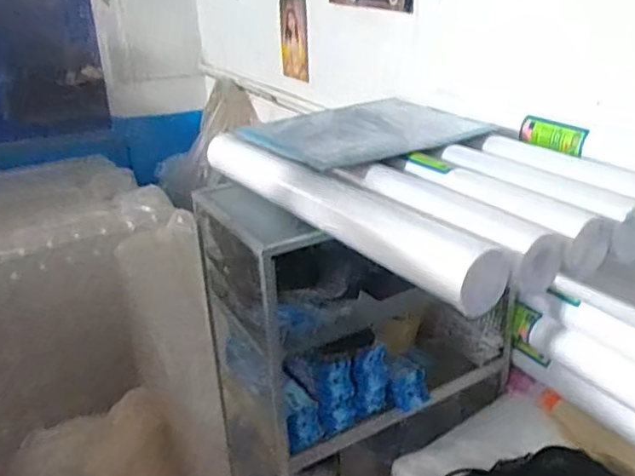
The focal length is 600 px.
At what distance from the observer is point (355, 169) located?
0.697m

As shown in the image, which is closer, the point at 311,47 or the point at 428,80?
the point at 428,80

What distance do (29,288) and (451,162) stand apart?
3.528 feet

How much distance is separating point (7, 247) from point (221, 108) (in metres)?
0.679

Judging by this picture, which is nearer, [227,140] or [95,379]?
[227,140]

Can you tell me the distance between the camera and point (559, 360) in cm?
84.8

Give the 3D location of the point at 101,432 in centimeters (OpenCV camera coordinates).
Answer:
(-45.1, 41.0, 131.5)

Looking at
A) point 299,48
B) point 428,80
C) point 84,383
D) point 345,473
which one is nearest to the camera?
point 345,473

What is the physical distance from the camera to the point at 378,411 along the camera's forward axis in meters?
0.830

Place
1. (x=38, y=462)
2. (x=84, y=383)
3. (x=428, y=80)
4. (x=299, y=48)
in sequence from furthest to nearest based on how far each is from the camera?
(x=84, y=383), (x=299, y=48), (x=38, y=462), (x=428, y=80)

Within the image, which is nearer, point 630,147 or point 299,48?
point 630,147

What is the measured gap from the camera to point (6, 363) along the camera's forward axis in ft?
4.818

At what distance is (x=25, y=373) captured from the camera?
1508 mm

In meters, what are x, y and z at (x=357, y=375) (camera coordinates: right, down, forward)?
(0.055, 0.182, 0.801)

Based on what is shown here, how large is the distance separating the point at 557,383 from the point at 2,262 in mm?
1198

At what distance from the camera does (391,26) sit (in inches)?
43.61

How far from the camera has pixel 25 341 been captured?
1470mm

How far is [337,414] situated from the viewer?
80.5 cm

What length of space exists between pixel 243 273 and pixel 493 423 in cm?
45.6

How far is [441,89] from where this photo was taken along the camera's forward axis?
1.025 m

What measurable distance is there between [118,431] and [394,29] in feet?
3.230

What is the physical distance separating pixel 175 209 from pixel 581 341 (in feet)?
3.355

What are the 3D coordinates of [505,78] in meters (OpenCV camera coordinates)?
(0.287, -0.242, 0.881)
